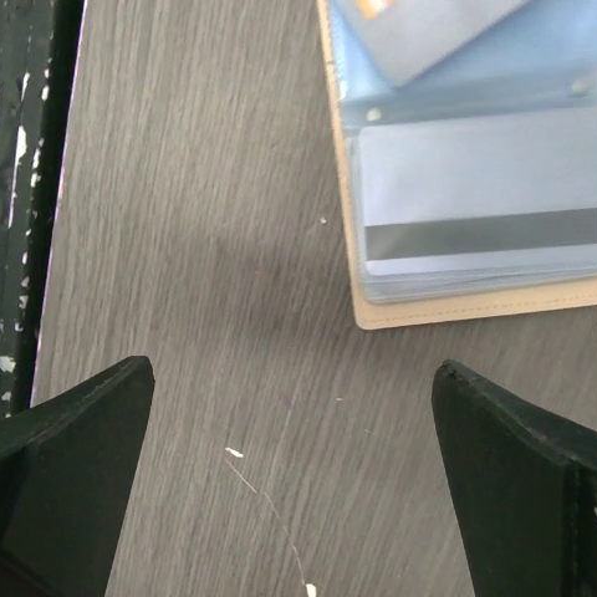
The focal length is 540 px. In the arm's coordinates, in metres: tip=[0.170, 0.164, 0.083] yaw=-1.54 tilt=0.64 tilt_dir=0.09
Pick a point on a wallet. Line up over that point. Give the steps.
Wallet: at (481, 149)
Where the gripper would land: (297, 306)
Error right in the image ≈ 0.066 m
Error up in the image ≈ 0.062 m
Image right, in the arm's axes = (cos(yaw), sin(yaw)) = (cos(-1.54), sin(-1.54)) = (0.031, -1.000)
Image up, in the arm's axes = (-sin(yaw), cos(yaw)) = (1.000, 0.031)
Move = error right · image right + error up · image up = 0.066 · (0.031, -1.000) + 0.062 · (1.000, 0.031) = (0.064, -0.064) m
Target = tip + move = (0.170, 0.164) + (0.064, -0.064) = (0.234, 0.100) m
Length of the move = √(0.064² + (-0.064)²) = 0.091 m
Lined up to begin with (within 0.02 m)? 0.091 ≥ 0.02, so no
